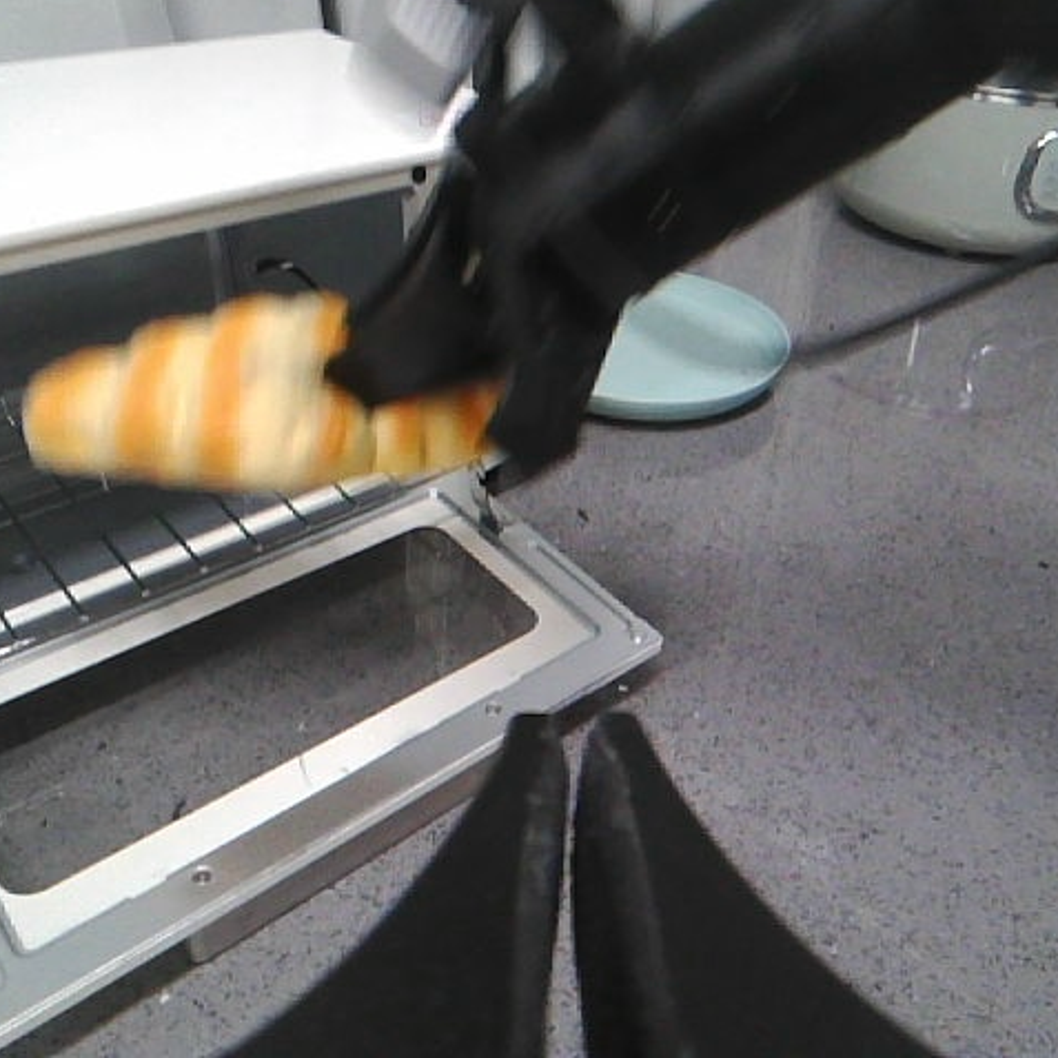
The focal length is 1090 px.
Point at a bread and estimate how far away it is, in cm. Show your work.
Position in the image: (214, 402)
Edges: (256, 295), (263, 488)
Apparent size = √((263 - 256)² + (488 - 295)²) = 193 px
Real size ≈ 6.3 cm
Depth = focal length × real size / apparent size = 1090 × 6.3 / 193 = 35.6 cm
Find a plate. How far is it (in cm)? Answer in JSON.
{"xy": [697, 349], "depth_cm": 74.6}
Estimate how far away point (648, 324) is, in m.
0.769
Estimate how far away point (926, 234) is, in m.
0.920
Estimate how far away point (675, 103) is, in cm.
27.6
